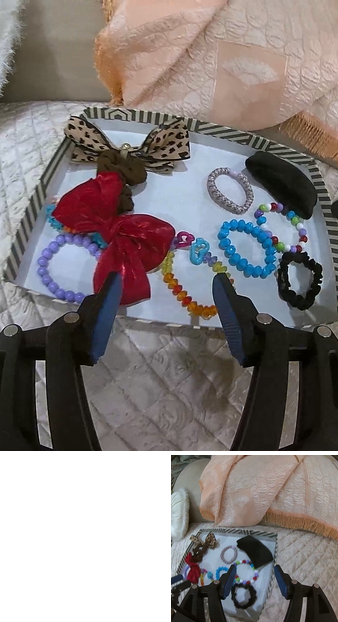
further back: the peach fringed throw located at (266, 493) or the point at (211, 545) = point at (211, 545)
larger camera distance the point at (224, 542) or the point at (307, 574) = point at (224, 542)
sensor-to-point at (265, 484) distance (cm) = 17.1
